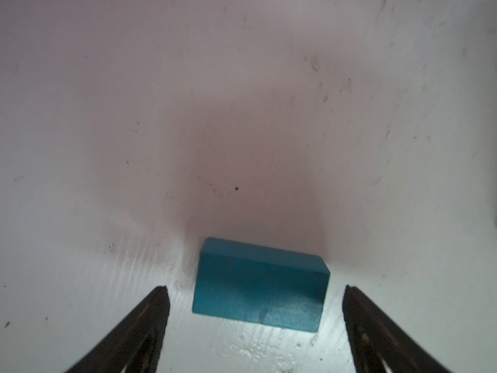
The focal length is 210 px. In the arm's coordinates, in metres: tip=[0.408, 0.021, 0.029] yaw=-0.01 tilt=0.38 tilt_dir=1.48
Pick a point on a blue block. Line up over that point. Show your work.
Blue block: at (255, 284)
Going straight down, the gripper lands at: (253, 297)
Offset right in the picture: about 0.001 m
Offset up in the picture: about 0.006 m
Picture right, in the arm's axes = (cos(yaw), sin(yaw)) = (cos(-0.01), sin(-0.01)) = (1.000, -0.010)
Picture up, in the arm's axes = (-sin(yaw), cos(yaw)) = (0.010, 1.000)
Move = offset right * picture right + offset up * picture up = 0.001 * (1.000, -0.010) + 0.006 * (0.010, 1.000) = (0.001, 0.006) m
Target = tip + move = (0.408, 0.021) + (0.001, 0.006) = (0.409, 0.027) m
Length of the move = sqrt(0.001^2 + 0.006^2) = 0.006 m
Lined up before moving (within 0.02 m)? 0.006 < 0.02, so yes
